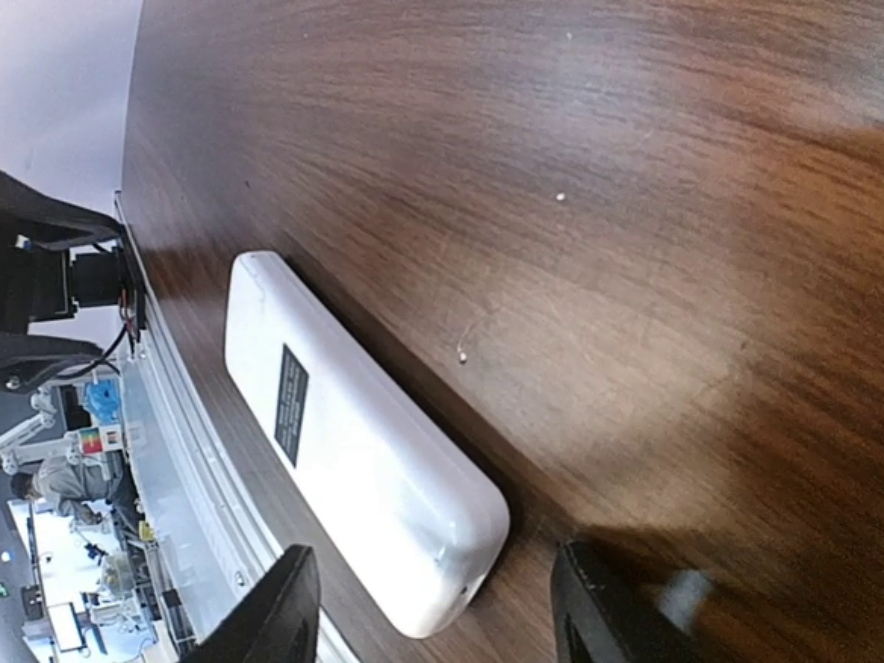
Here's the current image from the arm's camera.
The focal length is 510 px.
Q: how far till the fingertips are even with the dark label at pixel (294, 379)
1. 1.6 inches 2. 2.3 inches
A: 2
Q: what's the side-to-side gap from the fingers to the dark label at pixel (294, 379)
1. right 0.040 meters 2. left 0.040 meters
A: 2
